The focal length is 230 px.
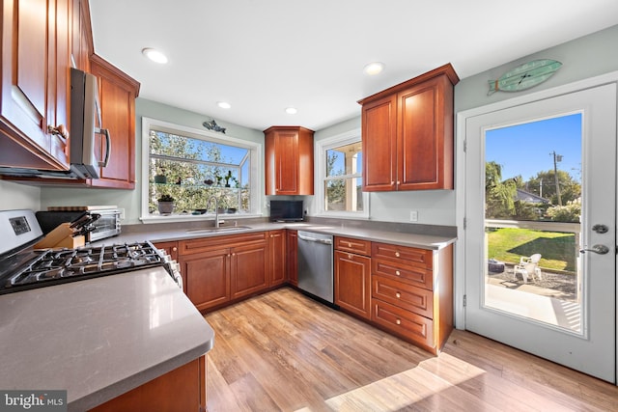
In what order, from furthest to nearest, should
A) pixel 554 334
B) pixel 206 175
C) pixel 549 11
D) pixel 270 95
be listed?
pixel 206 175 > pixel 270 95 > pixel 554 334 > pixel 549 11

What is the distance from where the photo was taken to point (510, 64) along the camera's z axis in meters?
1.93

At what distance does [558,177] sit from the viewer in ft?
5.76

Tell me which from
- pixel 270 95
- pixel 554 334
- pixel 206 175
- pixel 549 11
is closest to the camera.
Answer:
pixel 549 11

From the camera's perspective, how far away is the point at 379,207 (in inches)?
113

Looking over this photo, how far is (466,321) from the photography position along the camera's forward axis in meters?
2.18

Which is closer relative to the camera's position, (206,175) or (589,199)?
(589,199)

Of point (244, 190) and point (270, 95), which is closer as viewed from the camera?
point (270, 95)

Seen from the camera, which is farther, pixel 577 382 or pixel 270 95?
pixel 270 95

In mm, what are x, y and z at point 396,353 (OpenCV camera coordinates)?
(714, 1207, 1870)

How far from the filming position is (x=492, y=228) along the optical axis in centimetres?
206

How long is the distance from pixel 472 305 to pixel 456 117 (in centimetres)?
179

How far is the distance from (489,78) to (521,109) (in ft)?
1.32

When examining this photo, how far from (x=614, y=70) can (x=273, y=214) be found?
3555 mm

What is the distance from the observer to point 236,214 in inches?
135

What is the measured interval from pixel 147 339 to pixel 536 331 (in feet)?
8.59

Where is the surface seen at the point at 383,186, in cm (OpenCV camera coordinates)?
(80, -21, 246)

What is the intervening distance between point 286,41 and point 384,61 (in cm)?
84

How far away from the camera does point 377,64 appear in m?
1.96

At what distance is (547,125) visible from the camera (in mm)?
1799

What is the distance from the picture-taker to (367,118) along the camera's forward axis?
8.48ft

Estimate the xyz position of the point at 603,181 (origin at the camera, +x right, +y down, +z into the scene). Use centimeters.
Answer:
(203, -17, 158)

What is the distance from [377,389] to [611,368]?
1.59 meters
